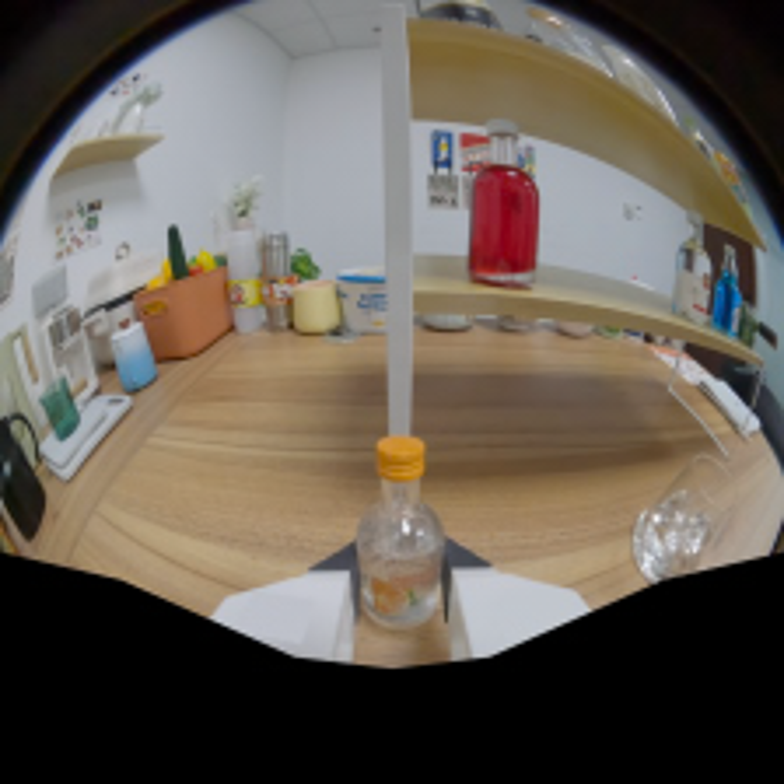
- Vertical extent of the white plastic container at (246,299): 20.4 cm.
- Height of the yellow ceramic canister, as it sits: 9.2 cm.
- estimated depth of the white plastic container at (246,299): 54.7 cm.
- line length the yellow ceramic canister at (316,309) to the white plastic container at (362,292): 9.4 cm.
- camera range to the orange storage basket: 44.7 cm.
